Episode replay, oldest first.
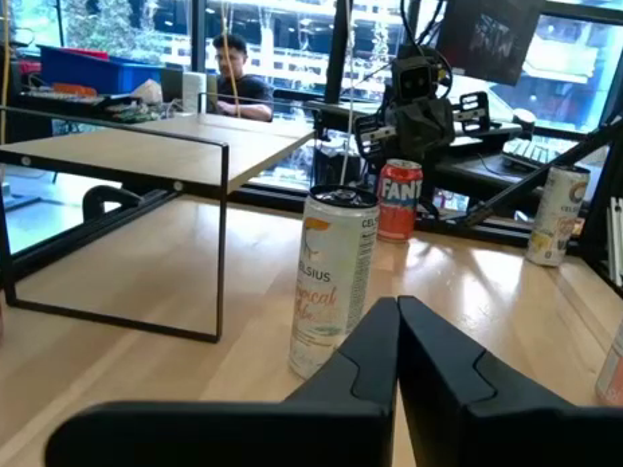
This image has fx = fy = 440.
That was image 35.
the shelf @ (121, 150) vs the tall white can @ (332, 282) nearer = The tall white can.
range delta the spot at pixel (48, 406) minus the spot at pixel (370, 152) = -279 mm.
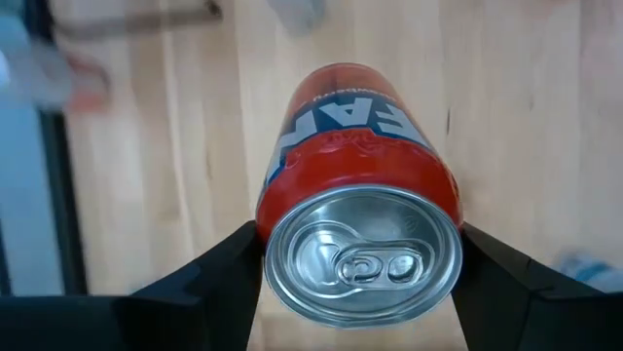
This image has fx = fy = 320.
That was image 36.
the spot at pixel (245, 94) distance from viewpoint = 379 mm.
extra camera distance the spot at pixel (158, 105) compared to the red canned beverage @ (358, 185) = 317 mm.
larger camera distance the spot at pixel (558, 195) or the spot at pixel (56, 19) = The spot at pixel (56, 19).
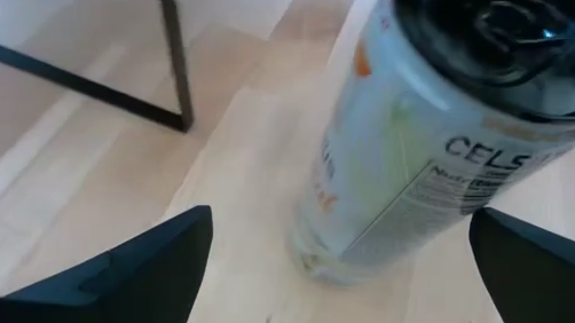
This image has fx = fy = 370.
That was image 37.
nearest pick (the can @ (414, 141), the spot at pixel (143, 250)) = The spot at pixel (143, 250).
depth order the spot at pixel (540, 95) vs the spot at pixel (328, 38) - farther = The spot at pixel (328, 38).
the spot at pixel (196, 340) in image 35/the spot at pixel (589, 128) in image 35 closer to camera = The spot at pixel (196, 340) in image 35.
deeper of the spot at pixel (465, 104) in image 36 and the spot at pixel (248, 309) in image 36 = The spot at pixel (465, 104) in image 36.
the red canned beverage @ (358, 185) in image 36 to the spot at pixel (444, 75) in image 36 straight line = 327 mm.
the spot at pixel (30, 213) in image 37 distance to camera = 197 mm.
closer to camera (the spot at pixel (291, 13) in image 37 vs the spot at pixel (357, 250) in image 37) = The spot at pixel (357, 250) in image 37.
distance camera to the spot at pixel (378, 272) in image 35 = 568 mm.
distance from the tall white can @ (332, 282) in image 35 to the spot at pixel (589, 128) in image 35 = 3910 mm.
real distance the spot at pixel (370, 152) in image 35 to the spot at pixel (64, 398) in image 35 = 436 mm.
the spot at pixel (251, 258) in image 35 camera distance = 577 mm.
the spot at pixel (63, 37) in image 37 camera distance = 258 mm.
